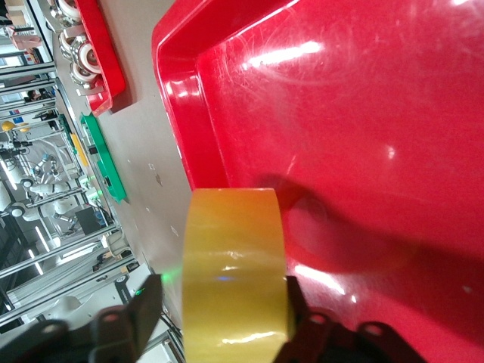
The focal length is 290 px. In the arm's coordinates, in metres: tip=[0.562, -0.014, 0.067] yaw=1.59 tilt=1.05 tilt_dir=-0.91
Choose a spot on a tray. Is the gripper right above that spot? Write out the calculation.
Tray: at (343, 106)
Spot straight below the gripper: (309, 235)
Offset right in the picture ≈ 0.006 m
Offset up in the picture ≈ 0.092 m
Picture right, in the arm's axes = (cos(yaw), sin(yaw)) = (cos(1.59), sin(1.59)) = (-0.019, 1.000)
Picture up, in the arm's axes = (-sin(yaw), cos(yaw)) = (-1.000, -0.019)
Move = offset right * picture right + offset up * picture up = 0.006 * (-0.019, 1.000) + 0.092 * (-1.000, -0.019) = (-0.092, 0.004) m
Goal = tip + move = (0.562, -0.014) + (-0.092, 0.004) = (0.470, -0.010) m
Length of the move = sqrt((-0.092)^2 + 0.004^2) = 0.092 m
Lined up (within 0.02 m)? 0.092 >= 0.02, so no
